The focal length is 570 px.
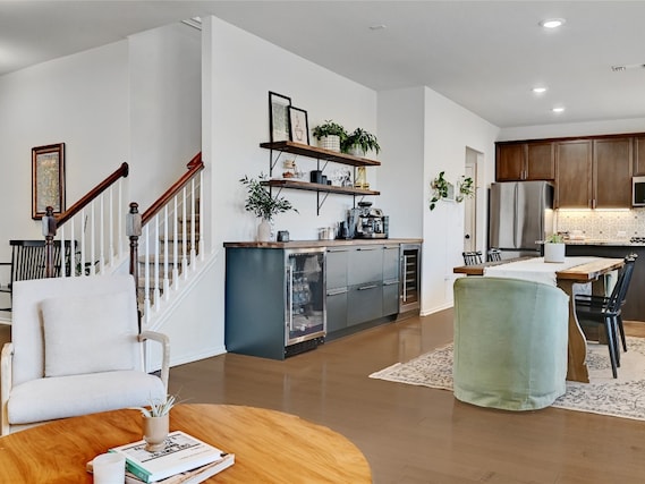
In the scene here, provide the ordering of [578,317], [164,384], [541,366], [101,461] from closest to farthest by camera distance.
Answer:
1. [101,461]
2. [164,384]
3. [541,366]
4. [578,317]

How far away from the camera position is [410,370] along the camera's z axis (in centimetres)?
440

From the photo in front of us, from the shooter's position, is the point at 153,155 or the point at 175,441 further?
the point at 153,155

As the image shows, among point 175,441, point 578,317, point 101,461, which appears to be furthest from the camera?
point 578,317

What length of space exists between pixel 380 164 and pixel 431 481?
17.1 ft

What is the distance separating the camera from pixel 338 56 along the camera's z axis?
595cm

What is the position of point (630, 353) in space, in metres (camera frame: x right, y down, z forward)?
(2.71, 0.98, 5.04)

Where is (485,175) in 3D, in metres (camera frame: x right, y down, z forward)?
(2.70, -1.11, 9.45)

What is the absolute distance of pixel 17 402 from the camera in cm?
226

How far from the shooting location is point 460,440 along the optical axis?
295 centimetres

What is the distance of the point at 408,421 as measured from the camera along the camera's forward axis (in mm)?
3245

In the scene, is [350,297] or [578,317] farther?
[350,297]

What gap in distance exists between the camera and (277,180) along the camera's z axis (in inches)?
212

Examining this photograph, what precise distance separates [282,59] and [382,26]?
1.17 metres

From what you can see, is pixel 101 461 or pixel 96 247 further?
pixel 96 247

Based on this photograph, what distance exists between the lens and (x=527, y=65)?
20.4ft

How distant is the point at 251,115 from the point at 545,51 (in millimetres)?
3016

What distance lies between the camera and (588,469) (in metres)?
2.59

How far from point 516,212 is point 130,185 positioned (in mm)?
6237

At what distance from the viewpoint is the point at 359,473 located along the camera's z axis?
1.49 m

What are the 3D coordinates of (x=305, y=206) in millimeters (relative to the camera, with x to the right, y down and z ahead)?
(-184, -379, 6135)

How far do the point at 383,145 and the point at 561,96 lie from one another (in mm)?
2539

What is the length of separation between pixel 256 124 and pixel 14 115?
10.8 feet
